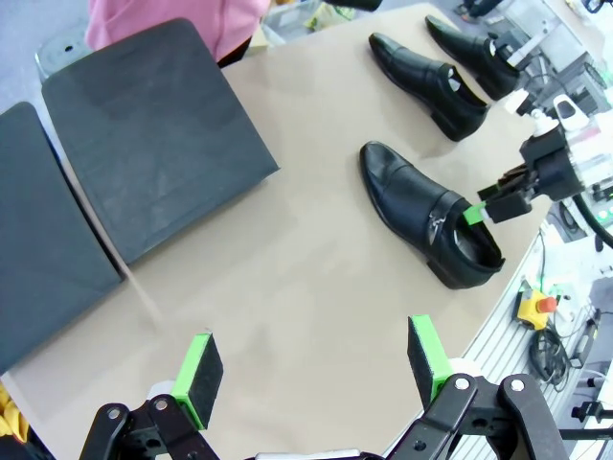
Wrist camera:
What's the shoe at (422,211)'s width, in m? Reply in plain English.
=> 0.10 m, roughly.
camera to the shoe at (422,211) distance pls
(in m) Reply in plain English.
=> 0.47 m from the camera.
